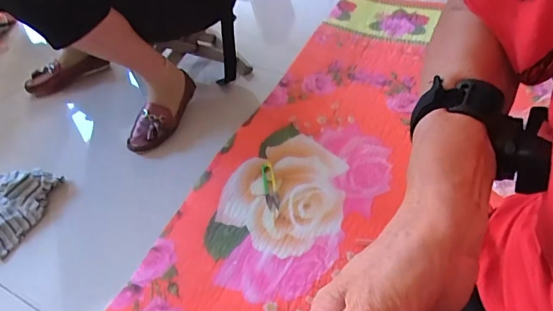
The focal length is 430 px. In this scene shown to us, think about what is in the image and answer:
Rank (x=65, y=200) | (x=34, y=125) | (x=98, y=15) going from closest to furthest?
(x=98, y=15)
(x=65, y=200)
(x=34, y=125)

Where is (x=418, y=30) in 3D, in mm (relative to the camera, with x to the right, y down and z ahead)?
(386, -337, 1200)

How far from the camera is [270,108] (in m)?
1.00

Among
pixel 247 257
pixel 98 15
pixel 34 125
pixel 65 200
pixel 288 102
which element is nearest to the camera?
pixel 247 257

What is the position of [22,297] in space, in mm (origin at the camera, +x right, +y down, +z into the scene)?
(-435, 244, 706)

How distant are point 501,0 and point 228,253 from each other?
55.7cm

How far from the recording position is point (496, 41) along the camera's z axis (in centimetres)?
31.3

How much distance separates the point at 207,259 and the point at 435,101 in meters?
0.52

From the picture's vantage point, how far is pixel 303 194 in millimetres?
807

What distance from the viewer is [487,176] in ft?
0.91

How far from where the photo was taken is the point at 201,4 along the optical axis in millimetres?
919

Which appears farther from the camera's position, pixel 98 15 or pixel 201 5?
pixel 201 5

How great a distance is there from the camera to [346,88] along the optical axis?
1029 millimetres

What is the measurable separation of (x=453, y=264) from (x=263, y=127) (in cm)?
74.3

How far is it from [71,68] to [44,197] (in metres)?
0.42

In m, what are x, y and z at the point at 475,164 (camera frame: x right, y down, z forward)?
(0.123, 0.006, 0.264)

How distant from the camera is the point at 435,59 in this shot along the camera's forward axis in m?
0.34

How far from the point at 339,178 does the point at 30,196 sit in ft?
1.99

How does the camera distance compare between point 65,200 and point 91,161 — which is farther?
point 91,161

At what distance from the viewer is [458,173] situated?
25.2 centimetres

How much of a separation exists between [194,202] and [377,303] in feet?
2.08

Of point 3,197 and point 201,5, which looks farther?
point 201,5

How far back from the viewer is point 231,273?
2.277 ft
